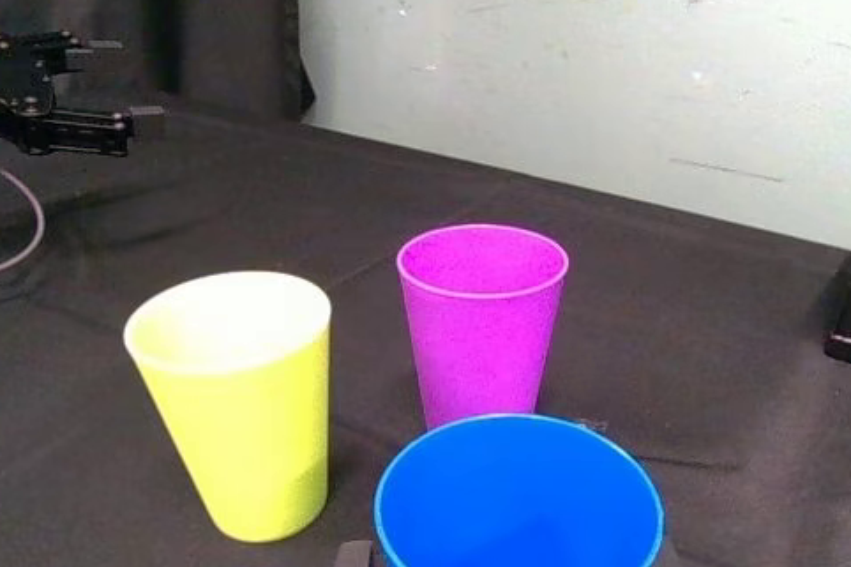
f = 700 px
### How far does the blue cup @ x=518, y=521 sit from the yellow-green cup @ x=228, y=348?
Roughly 125 mm in a straight line.

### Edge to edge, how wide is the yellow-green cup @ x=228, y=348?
My estimate is 52 mm.

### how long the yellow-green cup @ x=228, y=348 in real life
Roughly 93 mm at its longest.

